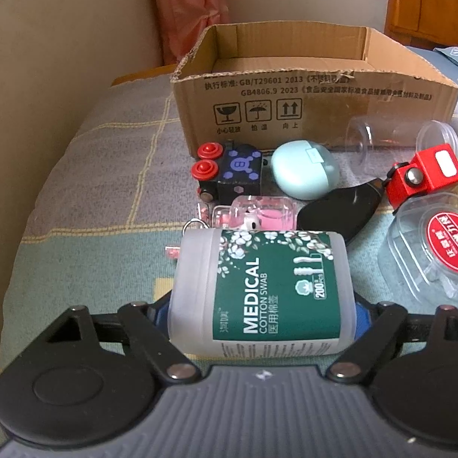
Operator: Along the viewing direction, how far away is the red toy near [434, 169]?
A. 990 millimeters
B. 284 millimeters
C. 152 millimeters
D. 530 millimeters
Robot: C
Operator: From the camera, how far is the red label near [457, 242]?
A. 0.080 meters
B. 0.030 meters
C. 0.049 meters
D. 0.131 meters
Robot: D
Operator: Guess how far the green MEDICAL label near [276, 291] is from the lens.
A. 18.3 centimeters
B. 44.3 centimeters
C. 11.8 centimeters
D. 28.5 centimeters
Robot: C
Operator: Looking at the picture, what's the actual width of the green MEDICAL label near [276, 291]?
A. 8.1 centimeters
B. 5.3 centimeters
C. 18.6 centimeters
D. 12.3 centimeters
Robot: B
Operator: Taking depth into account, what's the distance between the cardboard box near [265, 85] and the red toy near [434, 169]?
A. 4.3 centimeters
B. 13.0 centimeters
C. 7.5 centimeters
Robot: B
